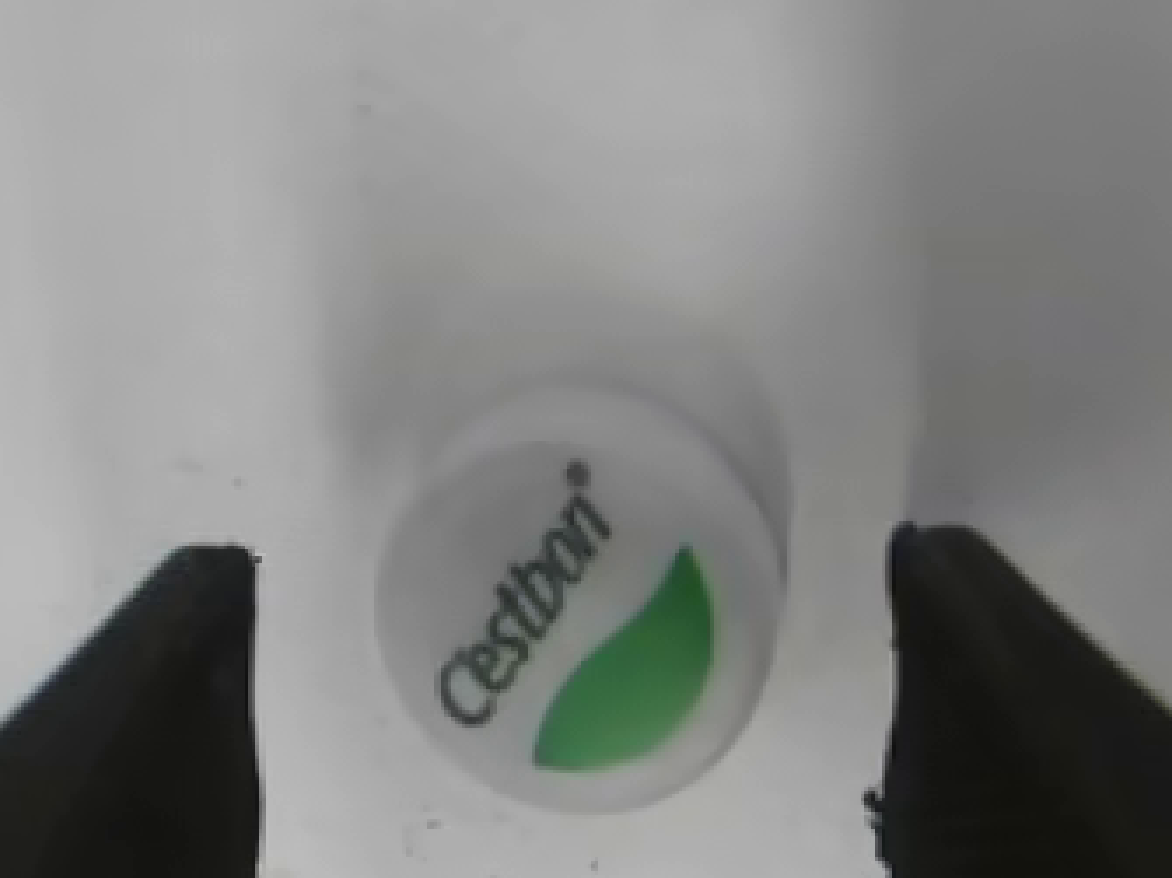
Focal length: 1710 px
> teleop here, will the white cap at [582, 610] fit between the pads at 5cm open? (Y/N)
Y.
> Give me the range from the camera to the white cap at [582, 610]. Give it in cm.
It's about 12.8cm away.
